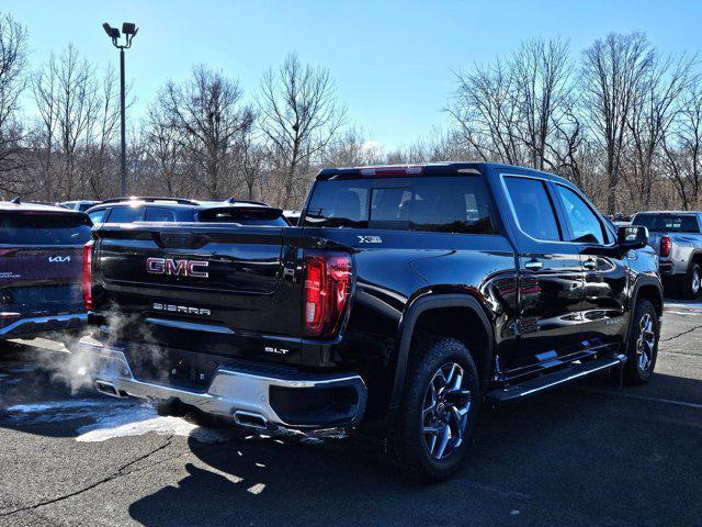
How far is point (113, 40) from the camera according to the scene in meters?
17.9

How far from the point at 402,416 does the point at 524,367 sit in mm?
1473

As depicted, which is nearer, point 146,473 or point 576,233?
point 146,473

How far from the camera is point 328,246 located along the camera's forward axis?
10.0 feet

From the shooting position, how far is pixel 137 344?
367 centimetres

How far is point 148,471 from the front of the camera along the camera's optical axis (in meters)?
3.83

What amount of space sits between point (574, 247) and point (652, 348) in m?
2.16

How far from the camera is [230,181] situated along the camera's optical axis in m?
40.1

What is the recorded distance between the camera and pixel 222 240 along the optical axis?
3338mm

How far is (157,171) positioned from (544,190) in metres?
42.1

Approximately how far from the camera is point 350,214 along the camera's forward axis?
497 cm

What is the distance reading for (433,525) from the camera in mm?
3191

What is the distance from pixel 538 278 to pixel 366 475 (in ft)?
6.11

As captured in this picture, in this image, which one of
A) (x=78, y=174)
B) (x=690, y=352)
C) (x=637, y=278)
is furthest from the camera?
(x=78, y=174)

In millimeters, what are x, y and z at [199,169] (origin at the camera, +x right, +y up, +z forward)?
(-9566, 5905, 39344)

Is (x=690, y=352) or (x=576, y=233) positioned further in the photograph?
(x=690, y=352)

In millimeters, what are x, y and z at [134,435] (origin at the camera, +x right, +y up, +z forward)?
(-1543, -1222, 4449)

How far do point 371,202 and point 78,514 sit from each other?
9.44 feet

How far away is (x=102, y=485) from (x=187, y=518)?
2.33ft

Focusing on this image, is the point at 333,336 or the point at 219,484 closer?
the point at 333,336

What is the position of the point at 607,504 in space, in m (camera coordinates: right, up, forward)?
(1.43, -1.35, 3.49)

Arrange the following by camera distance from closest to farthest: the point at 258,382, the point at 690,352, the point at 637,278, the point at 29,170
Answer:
the point at 258,382 < the point at 637,278 < the point at 690,352 < the point at 29,170

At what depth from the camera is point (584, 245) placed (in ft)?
17.0
